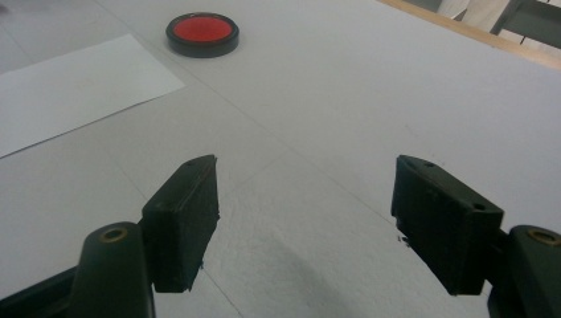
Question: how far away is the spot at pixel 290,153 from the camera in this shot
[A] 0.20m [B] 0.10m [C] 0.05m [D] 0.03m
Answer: A

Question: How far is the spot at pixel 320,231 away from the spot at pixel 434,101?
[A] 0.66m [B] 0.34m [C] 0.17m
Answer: C

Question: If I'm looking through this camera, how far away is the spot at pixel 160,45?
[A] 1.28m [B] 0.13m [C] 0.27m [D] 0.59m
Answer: C

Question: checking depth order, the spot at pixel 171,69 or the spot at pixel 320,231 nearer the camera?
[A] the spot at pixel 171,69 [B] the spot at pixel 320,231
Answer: B

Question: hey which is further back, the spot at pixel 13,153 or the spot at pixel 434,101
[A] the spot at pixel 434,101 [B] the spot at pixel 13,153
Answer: A

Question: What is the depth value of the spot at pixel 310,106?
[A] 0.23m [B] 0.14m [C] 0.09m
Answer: A

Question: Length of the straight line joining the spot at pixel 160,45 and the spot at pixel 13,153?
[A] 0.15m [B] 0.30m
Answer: A

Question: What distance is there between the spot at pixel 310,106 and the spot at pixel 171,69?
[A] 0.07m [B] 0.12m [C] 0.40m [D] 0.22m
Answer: B

